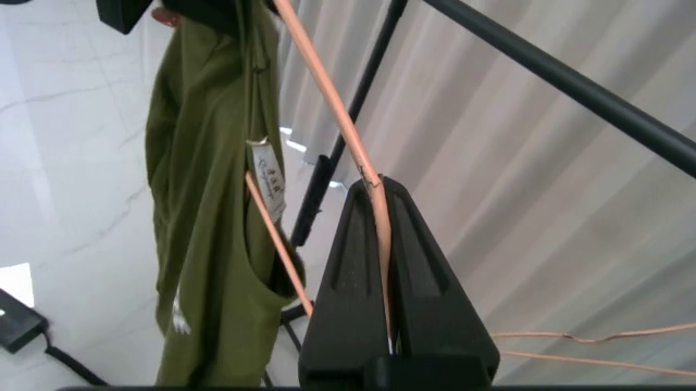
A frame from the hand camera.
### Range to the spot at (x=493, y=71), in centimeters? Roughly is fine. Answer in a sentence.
The spot at (x=493, y=71) is at a depth of 116 centimeters.

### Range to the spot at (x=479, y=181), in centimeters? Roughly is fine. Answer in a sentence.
The spot at (x=479, y=181) is at a depth of 128 centimeters.

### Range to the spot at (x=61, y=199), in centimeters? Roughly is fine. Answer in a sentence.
The spot at (x=61, y=199) is at a depth of 126 centimeters.

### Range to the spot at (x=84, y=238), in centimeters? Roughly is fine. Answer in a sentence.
The spot at (x=84, y=238) is at a depth of 119 centimeters.

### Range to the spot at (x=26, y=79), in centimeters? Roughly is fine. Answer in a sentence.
The spot at (x=26, y=79) is at a depth of 161 centimeters.

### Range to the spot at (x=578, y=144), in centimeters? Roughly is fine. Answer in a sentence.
The spot at (x=578, y=144) is at a depth of 101 centimeters.

